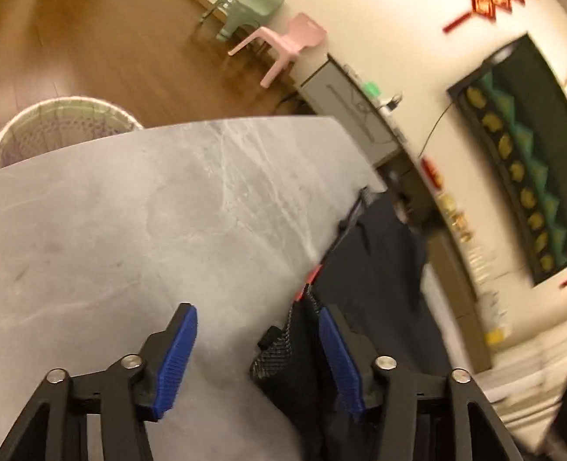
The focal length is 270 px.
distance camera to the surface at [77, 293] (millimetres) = 109
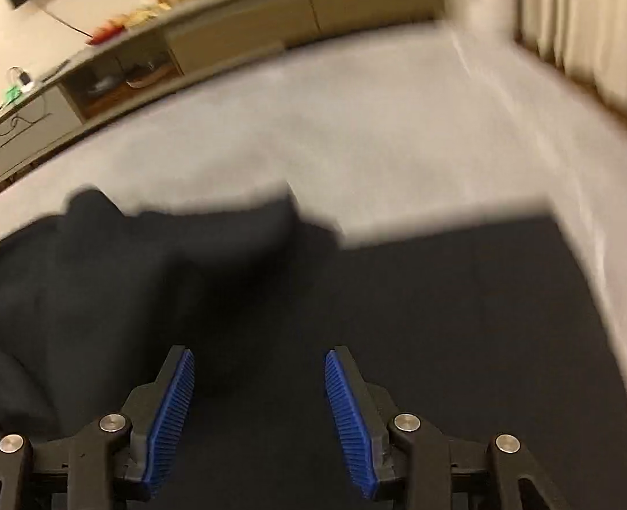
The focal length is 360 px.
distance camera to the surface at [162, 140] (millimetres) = 377
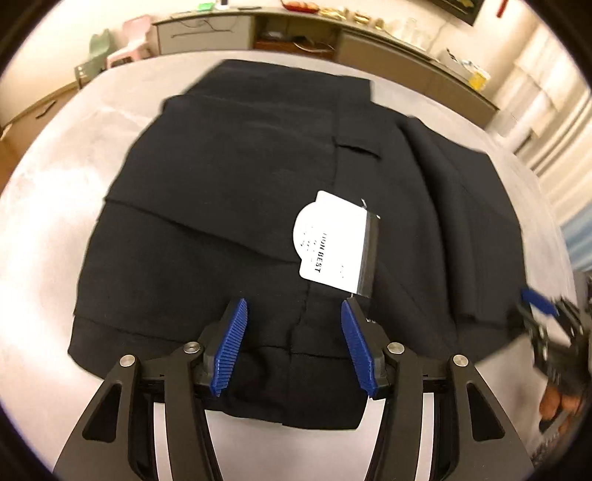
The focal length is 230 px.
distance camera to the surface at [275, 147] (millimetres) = 175
